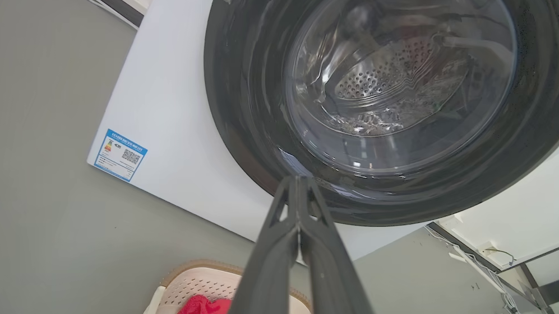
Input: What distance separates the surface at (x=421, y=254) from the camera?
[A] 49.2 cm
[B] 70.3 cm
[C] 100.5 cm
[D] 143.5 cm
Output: C
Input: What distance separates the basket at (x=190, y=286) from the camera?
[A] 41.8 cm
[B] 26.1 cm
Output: A
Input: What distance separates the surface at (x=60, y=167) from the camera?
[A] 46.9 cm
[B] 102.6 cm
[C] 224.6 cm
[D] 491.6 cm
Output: A
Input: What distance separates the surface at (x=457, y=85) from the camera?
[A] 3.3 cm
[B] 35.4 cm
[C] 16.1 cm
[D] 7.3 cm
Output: B
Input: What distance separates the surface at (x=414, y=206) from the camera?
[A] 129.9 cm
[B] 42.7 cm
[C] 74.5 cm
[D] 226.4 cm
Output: B
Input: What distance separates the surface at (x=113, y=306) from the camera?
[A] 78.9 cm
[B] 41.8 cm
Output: B
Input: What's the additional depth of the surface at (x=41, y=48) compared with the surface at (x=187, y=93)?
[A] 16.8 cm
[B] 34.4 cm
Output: A
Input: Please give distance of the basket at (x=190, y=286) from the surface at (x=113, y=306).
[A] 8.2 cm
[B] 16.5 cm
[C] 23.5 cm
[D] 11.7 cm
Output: D
